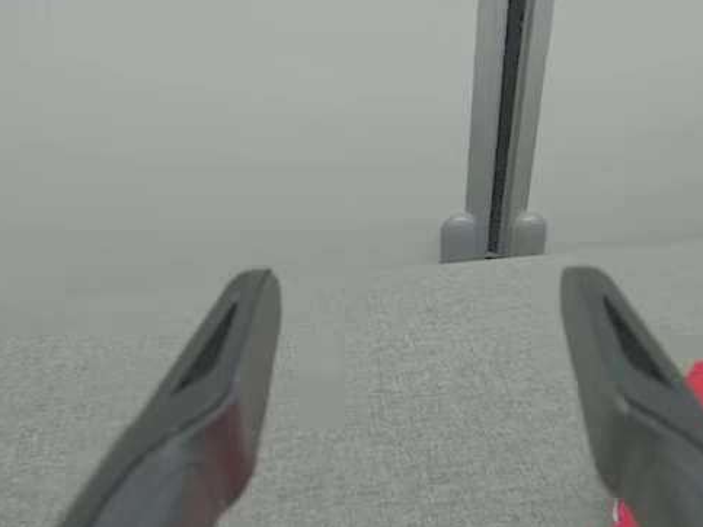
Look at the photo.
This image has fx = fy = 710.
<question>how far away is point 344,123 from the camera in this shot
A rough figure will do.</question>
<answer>69 cm</answer>
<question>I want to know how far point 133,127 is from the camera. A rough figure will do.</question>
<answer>68 cm</answer>
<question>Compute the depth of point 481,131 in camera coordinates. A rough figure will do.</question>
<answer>71 cm</answer>
